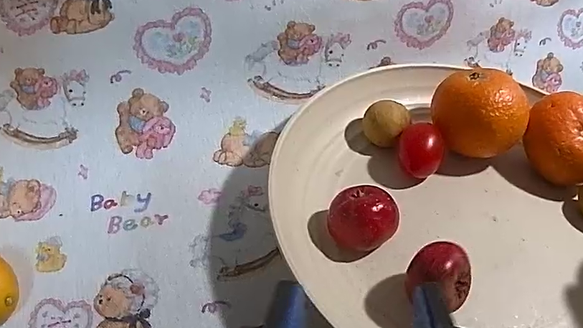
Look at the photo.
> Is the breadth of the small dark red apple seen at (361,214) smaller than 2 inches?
Yes.
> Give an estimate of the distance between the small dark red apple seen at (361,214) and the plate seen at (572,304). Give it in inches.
Around 3.9 inches.
